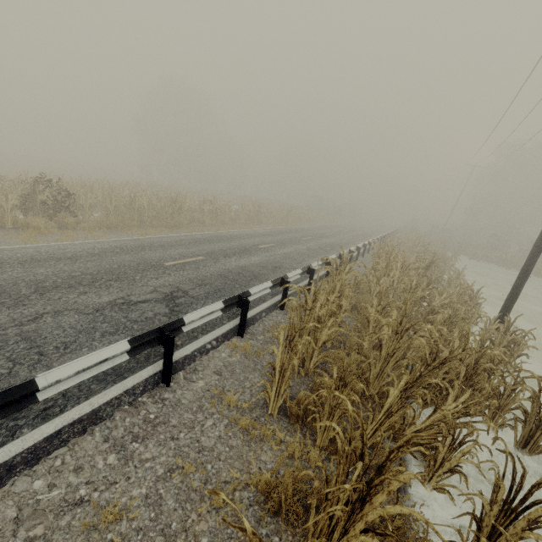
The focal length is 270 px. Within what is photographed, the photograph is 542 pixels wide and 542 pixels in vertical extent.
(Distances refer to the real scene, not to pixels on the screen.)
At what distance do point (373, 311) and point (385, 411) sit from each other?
102 inches

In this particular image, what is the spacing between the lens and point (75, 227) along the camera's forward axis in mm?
11859

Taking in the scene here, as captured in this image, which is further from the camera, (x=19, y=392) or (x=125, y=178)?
(x=125, y=178)

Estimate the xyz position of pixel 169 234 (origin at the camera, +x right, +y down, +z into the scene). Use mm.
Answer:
(-5254, -1913, 14070)

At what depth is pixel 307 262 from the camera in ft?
42.3

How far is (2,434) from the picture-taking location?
2924mm

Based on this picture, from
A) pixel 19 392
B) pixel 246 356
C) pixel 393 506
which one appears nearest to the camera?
pixel 393 506

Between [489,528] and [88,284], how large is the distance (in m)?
7.76

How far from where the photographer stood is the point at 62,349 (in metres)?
4.25

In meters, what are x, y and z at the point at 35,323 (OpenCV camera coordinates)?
(-4.06, 0.90, 4.68)

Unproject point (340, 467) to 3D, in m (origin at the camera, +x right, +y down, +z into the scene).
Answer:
(0.56, 1.59, 2.18)

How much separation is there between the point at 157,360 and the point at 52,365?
140 cm

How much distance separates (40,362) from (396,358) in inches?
217

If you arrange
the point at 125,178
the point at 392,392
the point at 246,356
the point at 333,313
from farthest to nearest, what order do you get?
the point at 125,178, the point at 333,313, the point at 246,356, the point at 392,392

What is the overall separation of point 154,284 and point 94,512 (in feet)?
16.8

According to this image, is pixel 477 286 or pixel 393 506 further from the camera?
pixel 477 286

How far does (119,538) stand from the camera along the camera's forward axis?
2436 mm

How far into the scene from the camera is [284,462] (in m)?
3.40

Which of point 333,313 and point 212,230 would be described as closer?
point 333,313

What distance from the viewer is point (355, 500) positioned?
2.07m

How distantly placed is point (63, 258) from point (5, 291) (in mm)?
2444

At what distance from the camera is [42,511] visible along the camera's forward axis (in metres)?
2.51
